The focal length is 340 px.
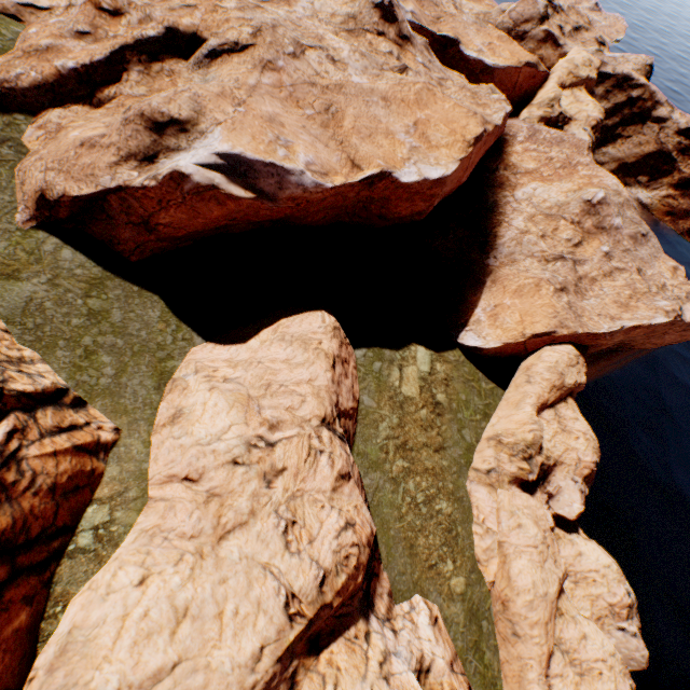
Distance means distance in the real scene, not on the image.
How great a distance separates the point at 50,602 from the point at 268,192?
1815 centimetres

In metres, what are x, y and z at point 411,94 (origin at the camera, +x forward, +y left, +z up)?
(24.67, -4.74, 17.93)

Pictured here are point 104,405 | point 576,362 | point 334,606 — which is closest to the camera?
point 334,606

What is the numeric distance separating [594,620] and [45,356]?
32758 mm

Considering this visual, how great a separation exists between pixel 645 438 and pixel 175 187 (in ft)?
131

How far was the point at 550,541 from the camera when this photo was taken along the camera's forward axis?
66.3 ft

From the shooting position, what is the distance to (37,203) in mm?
15906

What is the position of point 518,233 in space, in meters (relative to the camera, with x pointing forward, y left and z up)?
(31.95, -16.03, 10.33)

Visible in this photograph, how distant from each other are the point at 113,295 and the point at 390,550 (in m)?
18.5

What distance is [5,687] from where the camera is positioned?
9.00 m

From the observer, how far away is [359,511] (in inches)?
592

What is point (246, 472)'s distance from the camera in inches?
527

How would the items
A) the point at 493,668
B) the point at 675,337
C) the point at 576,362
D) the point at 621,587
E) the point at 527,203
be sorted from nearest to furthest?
the point at 493,668 → the point at 621,587 → the point at 576,362 → the point at 675,337 → the point at 527,203

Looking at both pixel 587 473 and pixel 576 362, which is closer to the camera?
pixel 587 473

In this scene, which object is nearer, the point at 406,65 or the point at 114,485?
the point at 114,485

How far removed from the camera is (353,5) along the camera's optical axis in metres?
32.5

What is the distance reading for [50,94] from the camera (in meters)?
18.1

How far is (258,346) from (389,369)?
9270 millimetres

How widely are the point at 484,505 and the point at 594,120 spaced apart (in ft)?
167

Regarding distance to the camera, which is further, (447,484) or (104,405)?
(447,484)

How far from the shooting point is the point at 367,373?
22.1 metres

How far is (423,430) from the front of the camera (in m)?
22.2

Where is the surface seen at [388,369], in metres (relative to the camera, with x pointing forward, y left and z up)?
(23.05, -2.92, -1.62)
